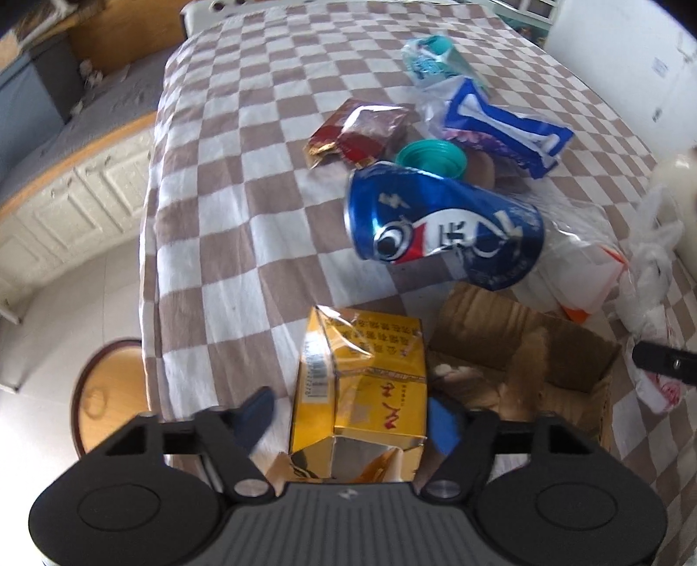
Q1. Point to a crumpled yellow carton, then give the depth in centimeters.
A1. 361,383, 12.2 cm

Q2. What depth does the camera see the checkered table near 243,209 at in centimeters?
A2. approx. 21.5 cm

Q3. Give a pixel on a round wooden stool, and its distance along the optical axis in centimeters.
A3. 108,400, 43.4 cm

Q4. What's the distance from my viewpoint to the spot at pixel 288,91 in centimeters?
A4. approx. 29.6 cm

Q5. Of the two, the spot at pixel 201,105 and the dented blue can near 444,230, which is closest to the camera?
A5. the dented blue can near 444,230

Q6. What distance is the spot at pixel 496,176 from the camera at in centimeters?
A6. approx. 24.0 cm

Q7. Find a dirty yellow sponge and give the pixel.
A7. not visible

